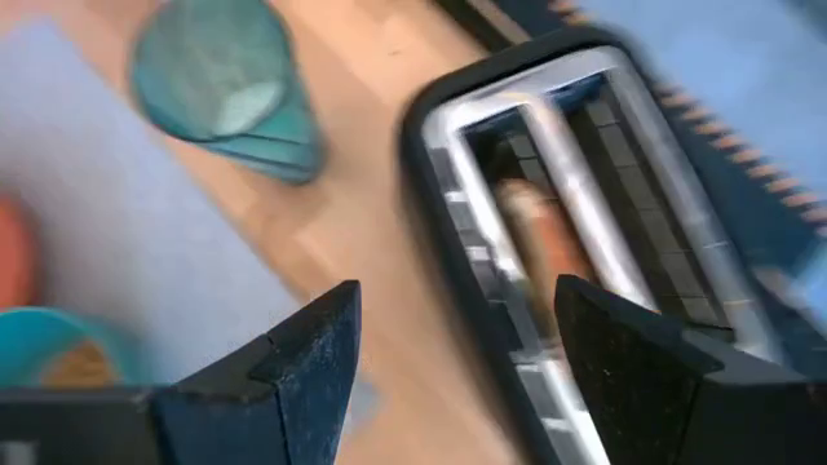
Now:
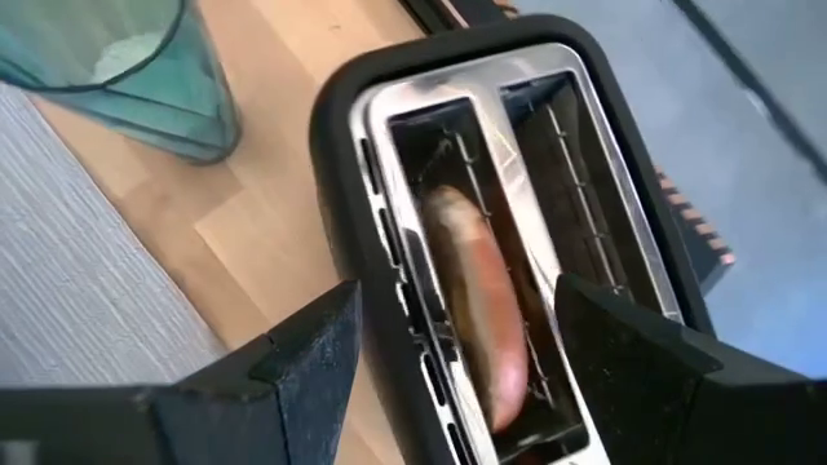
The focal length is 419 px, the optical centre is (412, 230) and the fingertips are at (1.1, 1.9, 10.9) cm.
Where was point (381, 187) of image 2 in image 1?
[457, 186]
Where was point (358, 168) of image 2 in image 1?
[434, 172]
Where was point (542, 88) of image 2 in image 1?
[586, 87]
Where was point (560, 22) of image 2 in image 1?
[595, 29]
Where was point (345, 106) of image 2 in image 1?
[418, 124]
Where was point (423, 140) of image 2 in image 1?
[486, 143]
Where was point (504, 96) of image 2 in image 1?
[555, 97]
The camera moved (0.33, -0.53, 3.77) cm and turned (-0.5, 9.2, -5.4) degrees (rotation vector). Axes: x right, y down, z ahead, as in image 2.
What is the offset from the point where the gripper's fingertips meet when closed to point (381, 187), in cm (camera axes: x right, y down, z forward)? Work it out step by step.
Match in image 1: (457, 186)
Lens distortion: small
Without the rotation = (457, 186) rotated by (0.5, -9.2, 5.4) degrees = (394, 184)
Disparity in x = 394 - 381 = 13 px
Pixels from centre = 394 - 412 = -18 px
Depth = (focal length * move right - pixels from centre * move ahead) / disparity = (419 * 0.33 - (-18) * 3.77) / 13 = (138.27 - (-67.86)) / 13 = 206.13 / 13 = 15.9 cm
Right of the camera = (x - centre x) * depth / focal length = (381 - 412) * 15.9 / 419 = -1.2 cm
Down from the camera = (y - centre y) * depth / focal length = (187 - 230) * 15.9 / 419 = -1.6 cm
Offset = (right, down, depth) - fingertips = (-1.2, -1.6, 15.9) - (1.1, 1.9, 10.9) = (-2.3, -3.5, 5.0) cm
Between the fingers? no
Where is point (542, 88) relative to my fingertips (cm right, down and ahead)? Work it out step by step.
Match in image 1: (586, 87)
Lens distortion: small, but the point shifts too little to triangulate reliably
Depth by eye ~ 16.6 cm
Right of the camera = (x - centre x) * depth / focal length = (542 - 412) * 16.6 / 419 = 5.2 cm
Down from the camera = (y - centre y) * depth / focal length = (88 - 230) * 16.6 / 419 = -5.6 cm
Offset = (right, down, depth) - fingertips = (5.2, -5.6, 16.6) - (1.1, 1.9, 10.9) = (4.1, -7.5, 5.7) cm
Between the fingers? no
